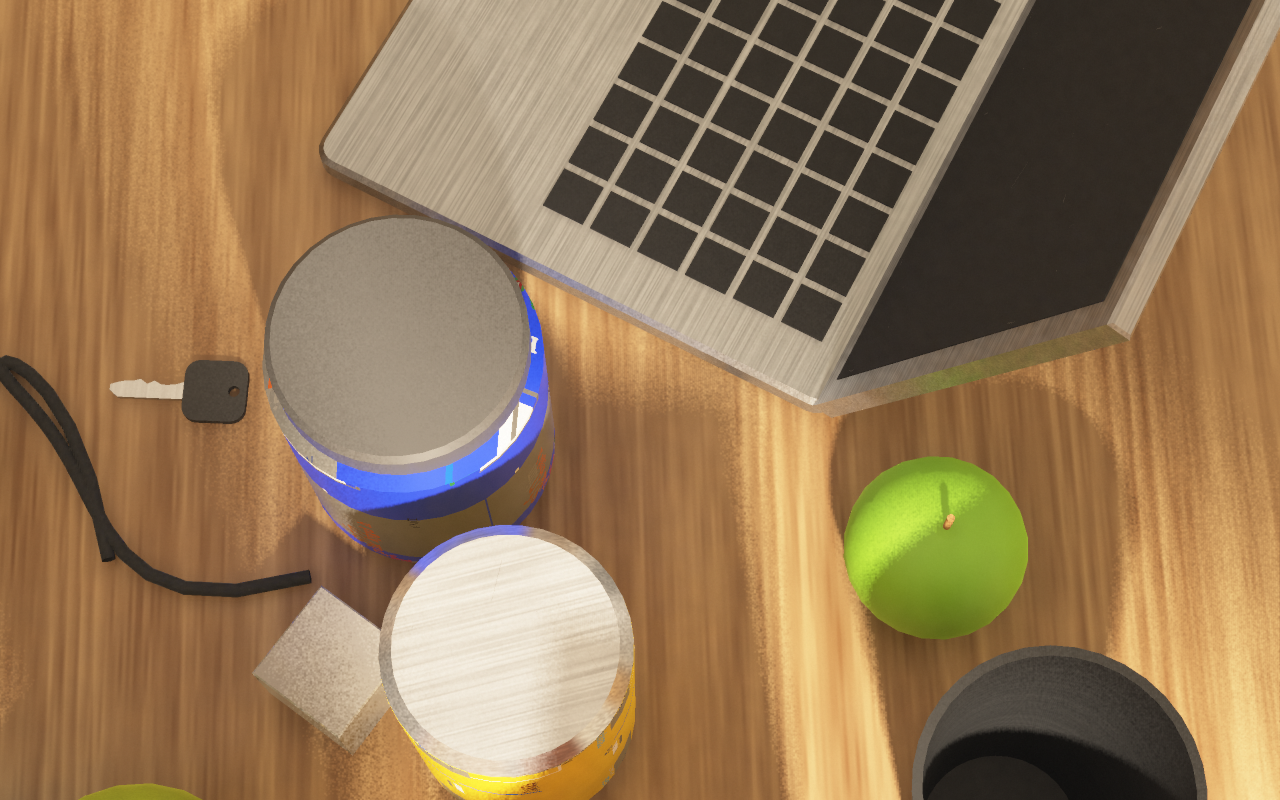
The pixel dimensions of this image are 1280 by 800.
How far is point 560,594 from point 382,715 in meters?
0.127

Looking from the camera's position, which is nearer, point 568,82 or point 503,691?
point 503,691

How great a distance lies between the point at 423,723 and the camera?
2.001 feet

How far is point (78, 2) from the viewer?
0.805 meters

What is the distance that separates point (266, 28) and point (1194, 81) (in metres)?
0.357

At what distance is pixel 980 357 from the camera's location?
2.077ft

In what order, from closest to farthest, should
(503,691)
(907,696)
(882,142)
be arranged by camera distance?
(503,691), (907,696), (882,142)

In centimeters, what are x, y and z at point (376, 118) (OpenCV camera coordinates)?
(-9.5, -10.2, 77.6)

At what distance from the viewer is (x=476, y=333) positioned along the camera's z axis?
64.1cm

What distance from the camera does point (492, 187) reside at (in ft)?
2.519

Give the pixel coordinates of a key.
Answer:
[198,391]

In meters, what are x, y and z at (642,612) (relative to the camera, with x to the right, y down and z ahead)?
(0.001, 0.073, 0.732)

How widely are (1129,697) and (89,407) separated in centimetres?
37.1

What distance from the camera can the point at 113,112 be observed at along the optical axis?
2.593 ft

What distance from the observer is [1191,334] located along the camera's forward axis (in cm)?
76.3

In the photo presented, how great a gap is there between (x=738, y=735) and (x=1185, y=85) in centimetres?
26.0

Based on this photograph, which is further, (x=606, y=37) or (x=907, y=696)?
(x=606, y=37)

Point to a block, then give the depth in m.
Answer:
(329,670), 0.690 m

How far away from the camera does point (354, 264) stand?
0.648 meters
